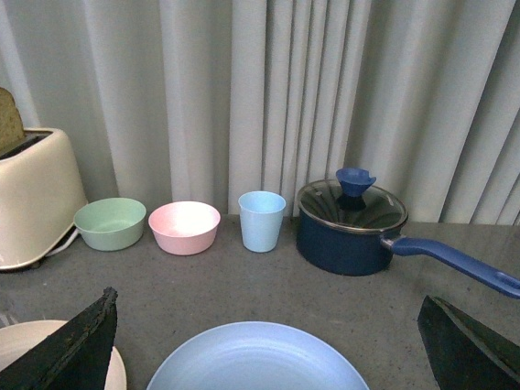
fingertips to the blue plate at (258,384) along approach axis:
7 in
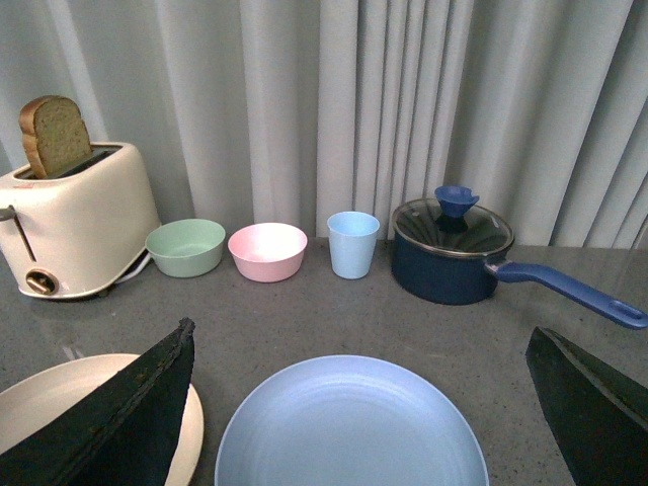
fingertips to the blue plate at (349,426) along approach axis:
7 in
